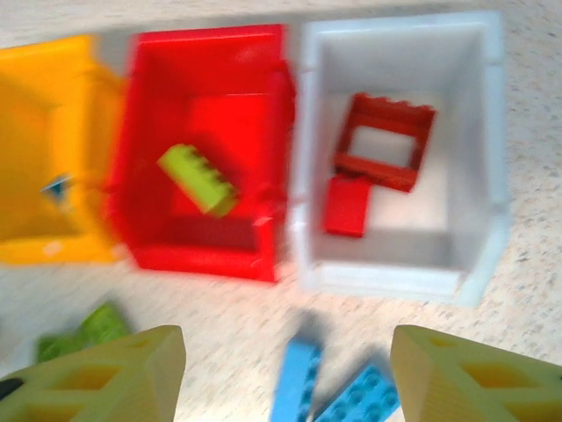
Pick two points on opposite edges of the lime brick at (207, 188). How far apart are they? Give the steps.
Actual span ≈ 7.2 cm
Endpoints: (169, 148), (229, 211)
Apparent span = √((229 - 169)² + (211 - 148)²) = 87 px
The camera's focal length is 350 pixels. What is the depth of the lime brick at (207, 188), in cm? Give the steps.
Depth = focal length · actual span / apparent span = 350 · 7.2 / 87 = 29.0 cm
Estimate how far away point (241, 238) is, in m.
0.293
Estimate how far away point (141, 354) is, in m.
0.072
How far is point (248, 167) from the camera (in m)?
0.305
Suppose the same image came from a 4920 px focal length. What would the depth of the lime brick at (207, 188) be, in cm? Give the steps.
Depth = focal length · actual span / apparent span = 4920 · 7.2 / 87 = 407.2 cm
